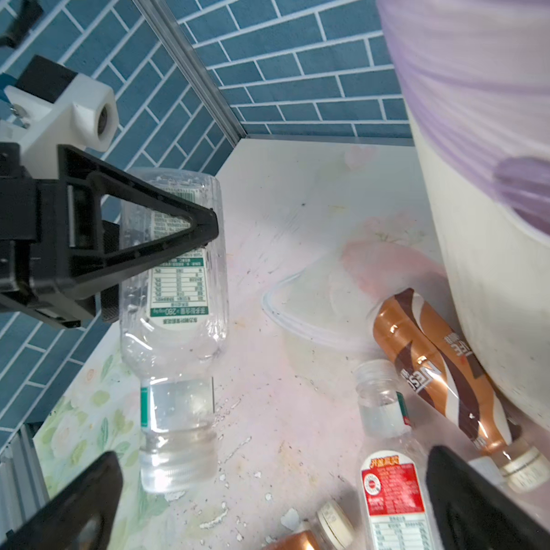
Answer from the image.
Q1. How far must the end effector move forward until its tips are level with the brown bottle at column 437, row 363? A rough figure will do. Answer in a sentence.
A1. To be level with the brown bottle at column 437, row 363, the gripper must still advance 6 inches.

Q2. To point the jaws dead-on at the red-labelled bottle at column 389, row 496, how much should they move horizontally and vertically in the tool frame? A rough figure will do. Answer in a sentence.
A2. The end effector points straight at the red-labelled bottle at column 389, row 496 after shifting 4 inches right and 6 inches down.

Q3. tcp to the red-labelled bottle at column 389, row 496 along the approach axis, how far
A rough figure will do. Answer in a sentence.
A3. The gripper's remaining advance to be level with the red-labelled bottle at column 389, row 496 is 3 inches.

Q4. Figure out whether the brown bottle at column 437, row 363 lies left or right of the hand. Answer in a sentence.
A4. To reach the brown bottle at column 437, row 363, the hand has to go right.

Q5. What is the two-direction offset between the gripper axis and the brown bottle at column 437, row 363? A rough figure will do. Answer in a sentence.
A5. To line the gripper up with the brown bottle at column 437, row 363 in its own frame, it should move 6 inches right and 3 inches down.

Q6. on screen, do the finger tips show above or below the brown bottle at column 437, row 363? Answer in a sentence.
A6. In the shot, the finger tips are below the brown bottle at column 437, row 363.

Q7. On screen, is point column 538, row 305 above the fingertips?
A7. Yes.

